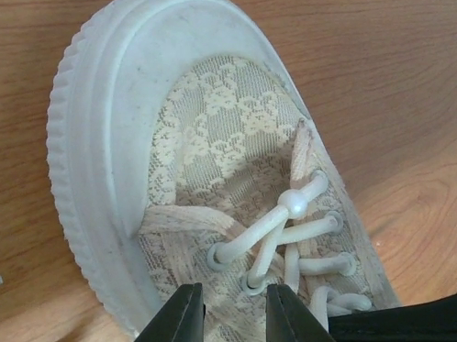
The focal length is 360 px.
[request] What is the separation between the fingertips and the shoe at (193,172)?
(a) 2.9 centimetres (b) 4.7 centimetres (c) 1.8 centimetres
[reply] b
